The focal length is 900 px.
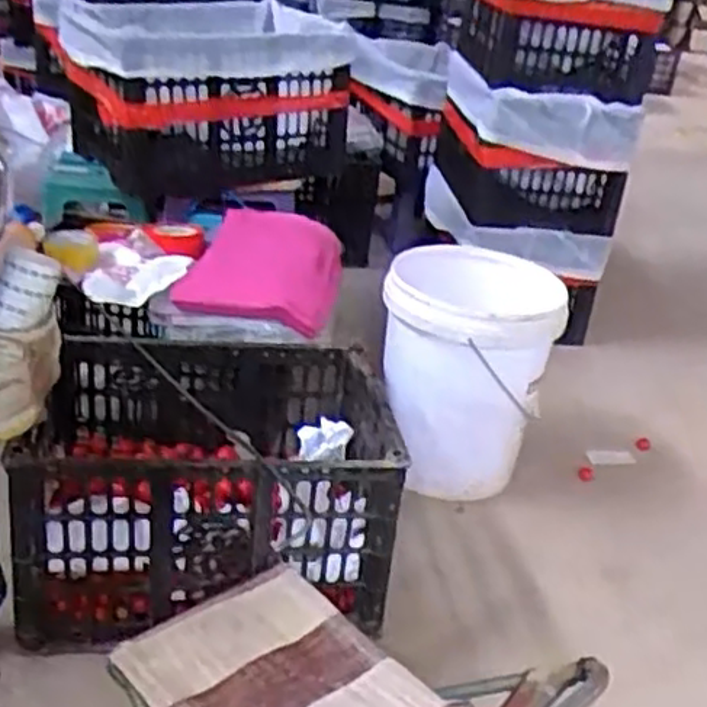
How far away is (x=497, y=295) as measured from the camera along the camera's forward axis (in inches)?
58.80

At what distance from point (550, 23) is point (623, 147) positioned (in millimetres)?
315

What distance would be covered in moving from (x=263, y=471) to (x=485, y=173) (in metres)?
1.171

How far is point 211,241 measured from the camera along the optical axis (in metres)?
1.599

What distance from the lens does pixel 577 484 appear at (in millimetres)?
1613

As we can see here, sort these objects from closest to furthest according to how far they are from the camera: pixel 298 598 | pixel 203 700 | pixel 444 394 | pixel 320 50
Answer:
pixel 203 700
pixel 298 598
pixel 444 394
pixel 320 50

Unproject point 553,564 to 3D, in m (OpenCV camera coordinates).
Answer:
(0.325, 0.341, 1.445)

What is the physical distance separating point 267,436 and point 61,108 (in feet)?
4.470

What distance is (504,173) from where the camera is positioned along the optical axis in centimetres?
198.1

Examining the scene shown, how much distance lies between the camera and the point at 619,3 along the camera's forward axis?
1.817m

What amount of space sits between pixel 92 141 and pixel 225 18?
0.396 m

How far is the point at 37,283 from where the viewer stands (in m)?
0.962

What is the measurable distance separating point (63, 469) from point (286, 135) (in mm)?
940

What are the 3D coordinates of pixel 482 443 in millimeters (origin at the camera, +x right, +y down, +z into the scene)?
(212, 148, 1467)

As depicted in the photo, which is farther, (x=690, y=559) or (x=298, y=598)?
(x=690, y=559)

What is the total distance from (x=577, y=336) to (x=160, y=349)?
1.102 metres

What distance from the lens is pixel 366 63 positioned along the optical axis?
2.311 metres

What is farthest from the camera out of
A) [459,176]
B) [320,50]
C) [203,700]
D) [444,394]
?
[459,176]

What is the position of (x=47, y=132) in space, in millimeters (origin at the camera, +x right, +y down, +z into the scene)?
(-790, -570, 2355)

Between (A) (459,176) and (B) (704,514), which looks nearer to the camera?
(B) (704,514)

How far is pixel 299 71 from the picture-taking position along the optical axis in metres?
1.685

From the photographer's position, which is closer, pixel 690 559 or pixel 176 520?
pixel 176 520

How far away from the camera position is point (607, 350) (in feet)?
7.081
